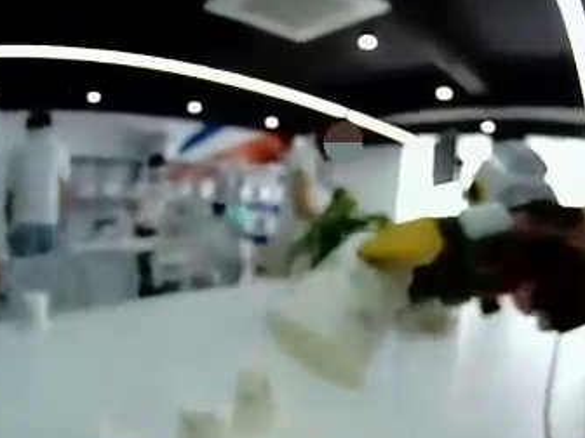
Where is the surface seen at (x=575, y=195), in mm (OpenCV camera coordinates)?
(3743, -531, 3965)

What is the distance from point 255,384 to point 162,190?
14.925ft

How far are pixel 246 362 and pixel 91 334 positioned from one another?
41.5 centimetres

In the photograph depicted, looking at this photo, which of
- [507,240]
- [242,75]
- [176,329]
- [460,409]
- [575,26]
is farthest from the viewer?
[242,75]

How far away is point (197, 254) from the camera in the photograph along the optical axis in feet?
9.927

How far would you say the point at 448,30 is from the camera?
2.964m

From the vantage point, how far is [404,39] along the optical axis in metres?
3.300

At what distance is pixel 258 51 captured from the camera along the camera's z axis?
3.872 metres

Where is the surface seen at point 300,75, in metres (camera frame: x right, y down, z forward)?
(0.047, -1.820, 4.439)

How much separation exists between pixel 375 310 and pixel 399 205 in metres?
5.627

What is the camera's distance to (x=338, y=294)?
212mm

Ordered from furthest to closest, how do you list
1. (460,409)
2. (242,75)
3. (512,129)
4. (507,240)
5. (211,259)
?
(512,129) > (242,75) > (211,259) > (460,409) > (507,240)

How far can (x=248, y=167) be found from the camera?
5.637 metres

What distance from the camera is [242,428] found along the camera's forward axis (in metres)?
0.423

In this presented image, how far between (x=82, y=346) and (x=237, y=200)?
440.1 cm

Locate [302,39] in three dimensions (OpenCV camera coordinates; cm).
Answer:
(2.7, -147.7, 277.1)

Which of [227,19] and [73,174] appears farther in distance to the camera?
[73,174]

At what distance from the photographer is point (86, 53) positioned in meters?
3.117

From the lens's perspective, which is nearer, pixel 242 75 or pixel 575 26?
pixel 575 26

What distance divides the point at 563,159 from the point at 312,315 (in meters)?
5.472

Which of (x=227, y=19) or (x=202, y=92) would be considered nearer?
(x=227, y=19)

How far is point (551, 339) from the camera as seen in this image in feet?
2.523

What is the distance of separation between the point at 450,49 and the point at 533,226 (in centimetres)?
382.7
